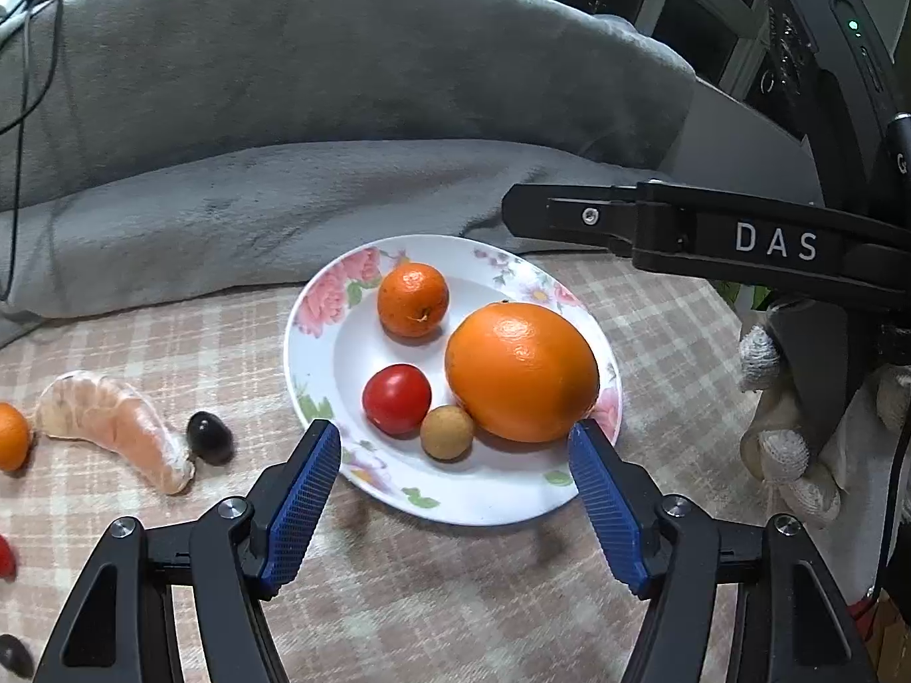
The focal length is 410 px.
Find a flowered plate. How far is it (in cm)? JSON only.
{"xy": [338, 343], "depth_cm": 20.8}
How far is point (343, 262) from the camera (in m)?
0.227
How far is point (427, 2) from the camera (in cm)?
19.8
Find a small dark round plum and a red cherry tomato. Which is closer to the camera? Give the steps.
Small dark round plum: pixel (209, 436), depth ≈ 15.6 cm
Red cherry tomato: pixel (397, 394), depth ≈ 18.2 cm
Compare the depths: 15.6 < 18.2
Closer: small dark round plum
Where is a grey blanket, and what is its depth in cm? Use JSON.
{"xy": [191, 62], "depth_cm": 16.3}
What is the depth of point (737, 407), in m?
0.268
